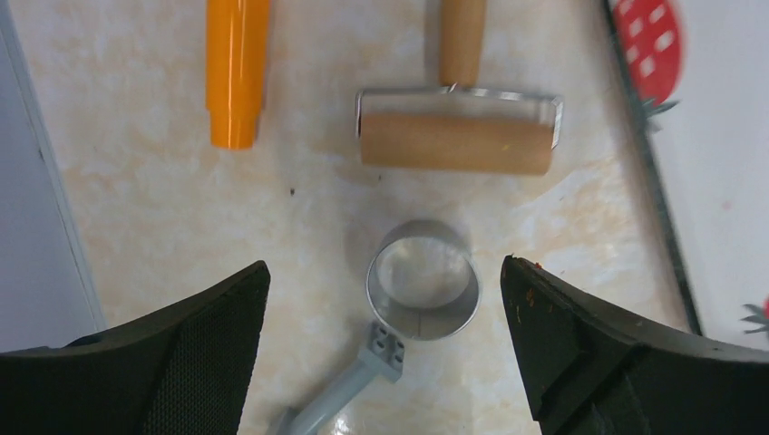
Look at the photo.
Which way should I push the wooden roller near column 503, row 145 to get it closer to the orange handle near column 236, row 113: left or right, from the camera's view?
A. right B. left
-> B
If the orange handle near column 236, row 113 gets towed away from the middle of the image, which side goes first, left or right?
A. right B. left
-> B
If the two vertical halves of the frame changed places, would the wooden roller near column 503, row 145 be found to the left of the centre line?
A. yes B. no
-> A
